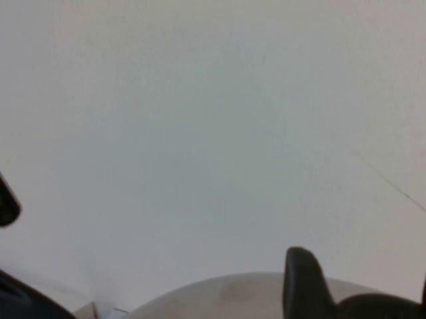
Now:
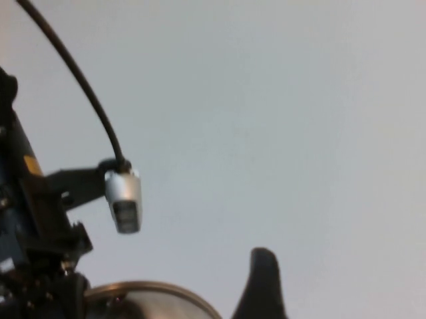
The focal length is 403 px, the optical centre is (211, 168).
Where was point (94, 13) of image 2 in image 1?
out of view
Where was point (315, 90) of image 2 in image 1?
out of view
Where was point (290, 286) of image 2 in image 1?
[207, 124]
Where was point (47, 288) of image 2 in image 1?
moved
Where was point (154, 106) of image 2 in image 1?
out of view
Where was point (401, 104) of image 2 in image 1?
out of view
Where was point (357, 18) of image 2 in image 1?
out of view
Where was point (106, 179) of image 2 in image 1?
moved
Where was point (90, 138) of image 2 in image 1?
out of view
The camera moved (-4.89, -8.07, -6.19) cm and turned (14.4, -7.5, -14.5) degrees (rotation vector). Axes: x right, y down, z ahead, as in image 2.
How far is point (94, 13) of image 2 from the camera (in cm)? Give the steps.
Match in image 1: out of view, so can't triangulate
Depth by eye ≈ 65.0 cm
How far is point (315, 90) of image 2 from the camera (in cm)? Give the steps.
Match in image 1: out of view, so can't triangulate
Depth by eye ≈ 54.0 cm
